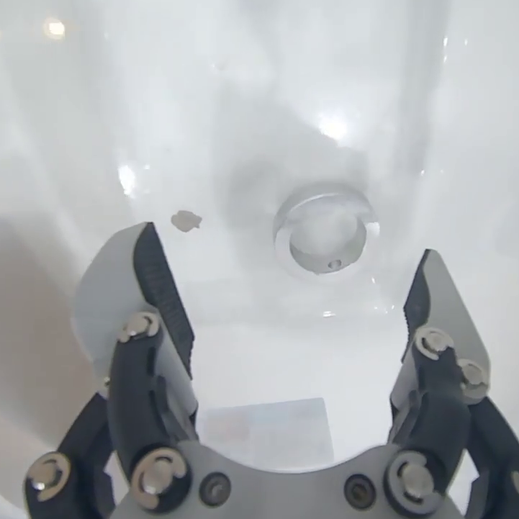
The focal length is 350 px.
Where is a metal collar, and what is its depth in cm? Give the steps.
Location: (322, 232)
Edge pixels: (273, 232), (378, 232)
Size in the image = 378 - 273 = 105 px
Actual size: about 5.2 cm
Depth = focal length * actual size / size in the image = 350 * 5.2 / 105 = 17.3 cm
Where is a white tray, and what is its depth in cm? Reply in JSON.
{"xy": [31, 86], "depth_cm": 13.0}
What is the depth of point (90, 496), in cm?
6.9
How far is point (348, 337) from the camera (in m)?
0.23
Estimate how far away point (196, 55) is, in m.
0.13
